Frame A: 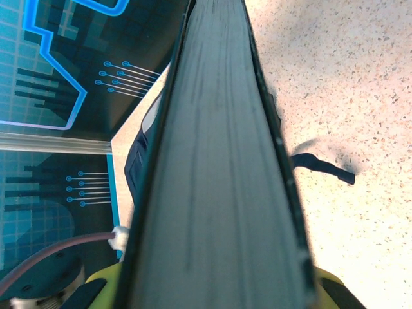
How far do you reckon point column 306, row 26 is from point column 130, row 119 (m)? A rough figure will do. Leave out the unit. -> 0.59
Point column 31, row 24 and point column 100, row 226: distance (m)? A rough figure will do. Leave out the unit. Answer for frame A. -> 0.62
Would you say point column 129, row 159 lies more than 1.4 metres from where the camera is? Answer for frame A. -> No.
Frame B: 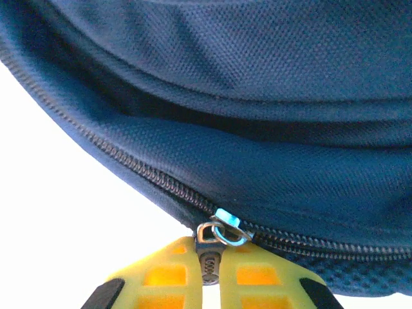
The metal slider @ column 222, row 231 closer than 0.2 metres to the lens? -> Yes.
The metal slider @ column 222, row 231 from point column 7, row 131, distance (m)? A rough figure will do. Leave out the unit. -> 0.13
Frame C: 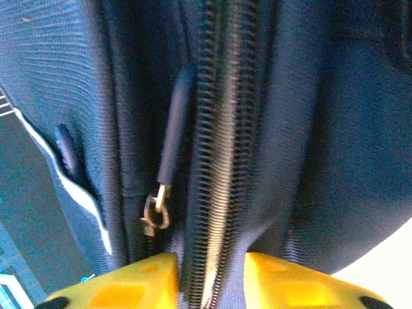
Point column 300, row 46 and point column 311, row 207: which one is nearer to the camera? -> point column 300, row 46
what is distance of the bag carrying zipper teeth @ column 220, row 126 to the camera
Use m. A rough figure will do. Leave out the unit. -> 0.07
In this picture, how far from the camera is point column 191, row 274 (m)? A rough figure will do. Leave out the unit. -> 0.08
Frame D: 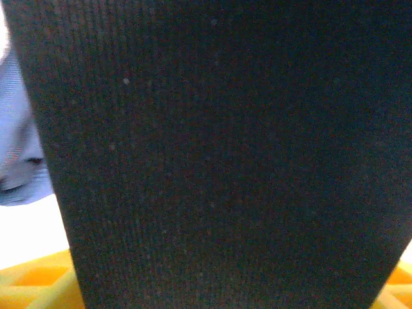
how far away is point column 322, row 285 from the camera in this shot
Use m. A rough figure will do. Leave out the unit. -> 0.06
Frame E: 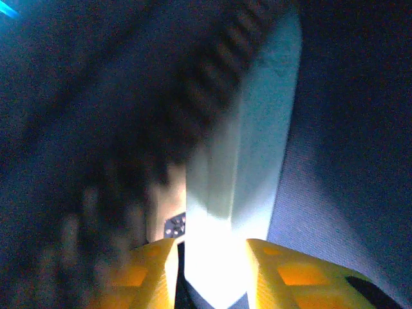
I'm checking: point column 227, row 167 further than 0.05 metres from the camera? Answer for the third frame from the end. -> Yes.
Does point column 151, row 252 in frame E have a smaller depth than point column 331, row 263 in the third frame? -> Yes.
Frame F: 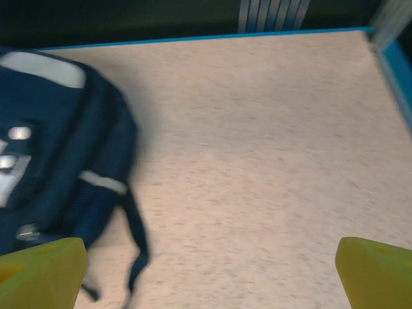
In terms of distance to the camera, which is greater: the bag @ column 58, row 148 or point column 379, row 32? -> point column 379, row 32
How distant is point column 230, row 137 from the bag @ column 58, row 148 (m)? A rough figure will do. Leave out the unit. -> 0.23
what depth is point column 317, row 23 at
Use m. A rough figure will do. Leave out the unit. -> 0.49
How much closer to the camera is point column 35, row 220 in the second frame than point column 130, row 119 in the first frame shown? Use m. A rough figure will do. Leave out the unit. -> 0.65
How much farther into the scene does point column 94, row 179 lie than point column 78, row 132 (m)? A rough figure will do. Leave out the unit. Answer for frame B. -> 0.05
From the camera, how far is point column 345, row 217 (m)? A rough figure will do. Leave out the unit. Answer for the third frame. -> 0.09
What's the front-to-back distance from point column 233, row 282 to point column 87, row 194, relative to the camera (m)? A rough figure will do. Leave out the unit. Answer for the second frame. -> 0.08
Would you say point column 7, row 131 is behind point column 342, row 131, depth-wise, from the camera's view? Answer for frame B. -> Yes.
